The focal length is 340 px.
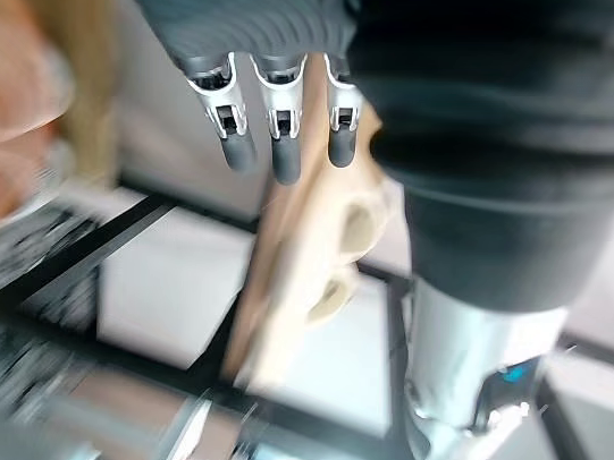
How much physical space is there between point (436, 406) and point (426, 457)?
0.116 feet

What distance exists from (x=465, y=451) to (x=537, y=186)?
8.8cm

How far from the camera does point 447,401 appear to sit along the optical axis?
90 mm

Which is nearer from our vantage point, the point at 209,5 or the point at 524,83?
the point at 524,83

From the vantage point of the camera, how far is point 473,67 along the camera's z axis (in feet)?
0.14

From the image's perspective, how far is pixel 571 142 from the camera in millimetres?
48

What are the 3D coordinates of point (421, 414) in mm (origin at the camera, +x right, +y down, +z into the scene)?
(32, 52, 98)

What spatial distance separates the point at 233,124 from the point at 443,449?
14.1 cm

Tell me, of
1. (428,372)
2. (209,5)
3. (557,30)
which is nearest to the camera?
(557,30)

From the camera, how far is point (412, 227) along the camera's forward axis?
0.07m

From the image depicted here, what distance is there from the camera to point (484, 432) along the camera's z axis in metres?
0.09

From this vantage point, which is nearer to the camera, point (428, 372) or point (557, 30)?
point (557, 30)

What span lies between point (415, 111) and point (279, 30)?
3.2cm

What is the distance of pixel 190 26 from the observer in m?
0.07

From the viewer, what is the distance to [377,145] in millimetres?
62

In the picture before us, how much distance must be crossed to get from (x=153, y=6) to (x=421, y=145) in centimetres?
5.5

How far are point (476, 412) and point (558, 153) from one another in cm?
7.1

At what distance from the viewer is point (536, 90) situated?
44 millimetres

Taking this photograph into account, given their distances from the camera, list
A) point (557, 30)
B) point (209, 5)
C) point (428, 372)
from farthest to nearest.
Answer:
point (428, 372) → point (209, 5) → point (557, 30)

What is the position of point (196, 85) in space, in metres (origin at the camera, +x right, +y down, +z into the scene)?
(-0.040, -0.052, 0.123)

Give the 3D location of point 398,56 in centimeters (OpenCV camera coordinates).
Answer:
(1.3, -2.4, 4.9)

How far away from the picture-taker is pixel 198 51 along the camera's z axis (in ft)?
0.28

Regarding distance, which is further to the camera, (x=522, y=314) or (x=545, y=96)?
(x=522, y=314)
